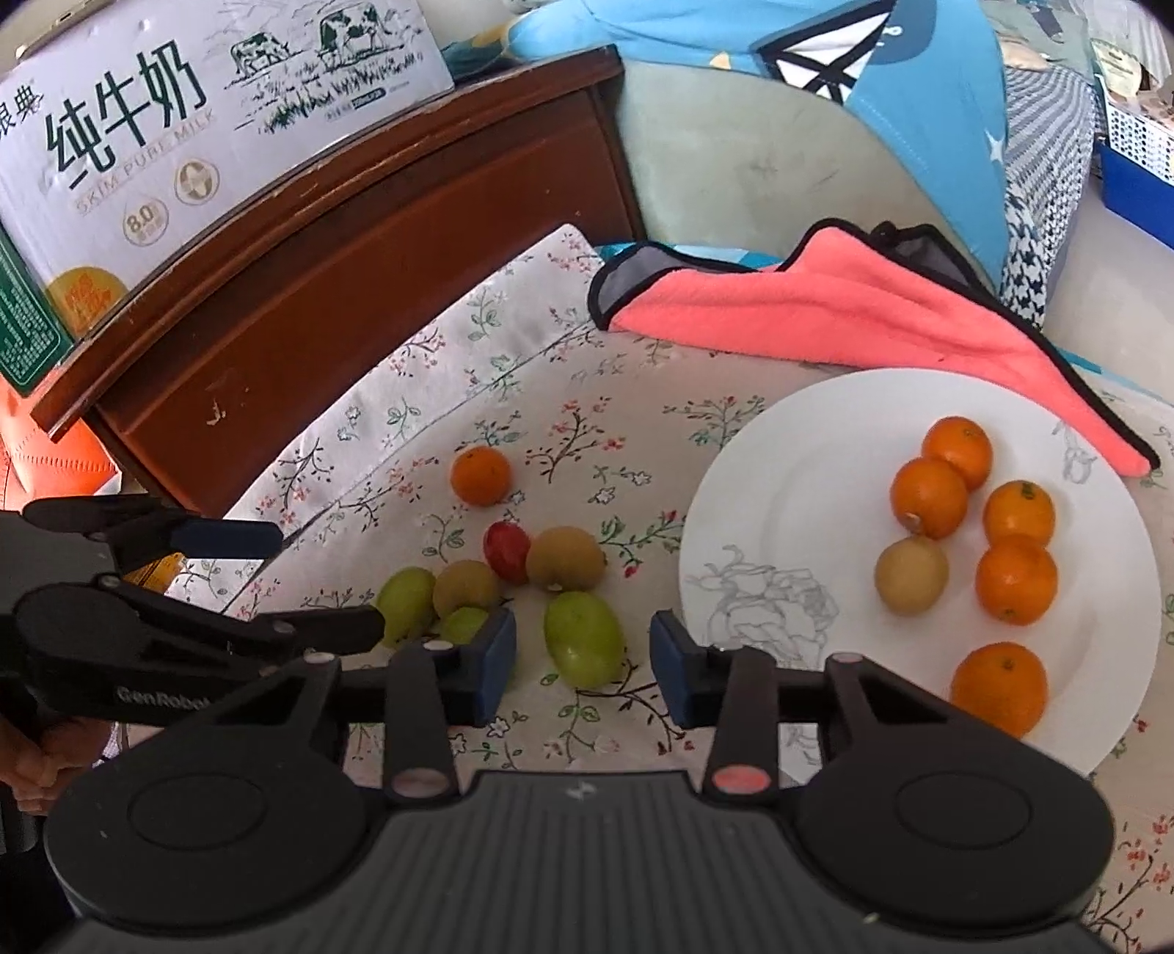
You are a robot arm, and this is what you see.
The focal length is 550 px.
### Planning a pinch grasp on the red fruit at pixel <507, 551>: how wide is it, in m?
0.019

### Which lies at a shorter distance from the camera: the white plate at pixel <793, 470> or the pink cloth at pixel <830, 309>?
white plate

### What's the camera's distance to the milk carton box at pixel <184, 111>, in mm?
207

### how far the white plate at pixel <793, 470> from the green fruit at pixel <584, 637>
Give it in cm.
11.3

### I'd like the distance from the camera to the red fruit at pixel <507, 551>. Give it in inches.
8.9

